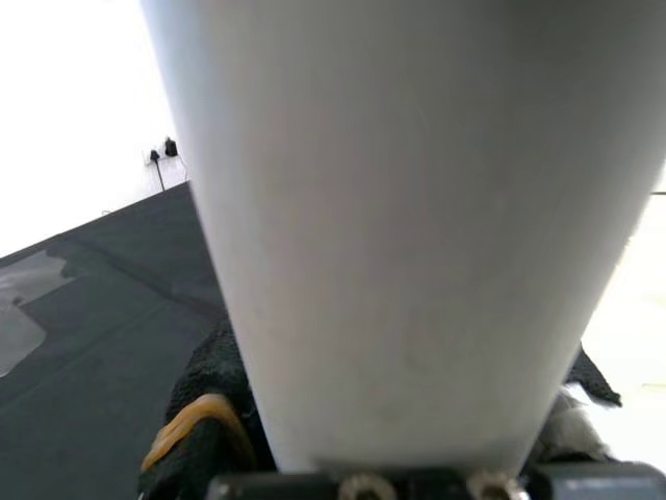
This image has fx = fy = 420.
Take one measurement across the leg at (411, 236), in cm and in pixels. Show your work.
Actual span ≈ 5.6 cm
Opposite edges: (205, 236), (630, 236)
Span in the image = 630 - 205 = 425 px
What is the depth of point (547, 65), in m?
0.038
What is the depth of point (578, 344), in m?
0.063
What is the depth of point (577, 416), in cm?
6.7
